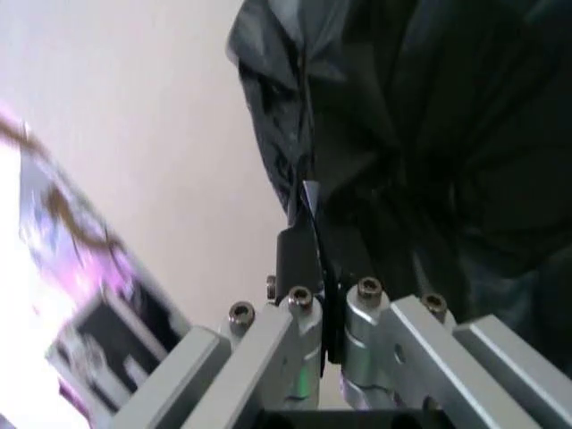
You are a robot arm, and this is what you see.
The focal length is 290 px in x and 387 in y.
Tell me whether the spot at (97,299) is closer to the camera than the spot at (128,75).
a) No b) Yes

a

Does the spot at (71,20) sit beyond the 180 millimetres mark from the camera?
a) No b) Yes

b

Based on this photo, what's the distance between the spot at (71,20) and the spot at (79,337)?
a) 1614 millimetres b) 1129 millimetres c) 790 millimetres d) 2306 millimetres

c

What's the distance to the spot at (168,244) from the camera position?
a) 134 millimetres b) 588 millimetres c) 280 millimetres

b

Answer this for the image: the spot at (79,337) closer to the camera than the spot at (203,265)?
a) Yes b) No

b

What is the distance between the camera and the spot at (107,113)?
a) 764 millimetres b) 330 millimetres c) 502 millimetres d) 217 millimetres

c

